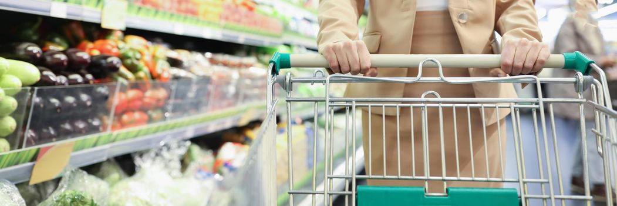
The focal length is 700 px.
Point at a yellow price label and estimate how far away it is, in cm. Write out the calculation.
Location: (51, 162)
Opposite edges: (29, 183), (74, 142)
Apparent span = sqrt((74 - 29)^2 + (183 - 142)^2) = 61 px
Physical span ≈ 12.8 cm
Distance = focal length * physical span / apparent span = 700 * 12.8 / 61 = 146.9 cm
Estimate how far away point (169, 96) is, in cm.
199.1
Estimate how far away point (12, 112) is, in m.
1.374
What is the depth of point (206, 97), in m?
2.197
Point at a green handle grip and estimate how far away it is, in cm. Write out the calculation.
Location: (442, 59)
Opposite edges: (269, 61), (593, 61)
Apparent span = 593 - 269 = 324 px
Physical span ≈ 56.5 cm
Distance = focal length * physical span / apparent span = 700 * 56.5 / 324 = 122.1 cm
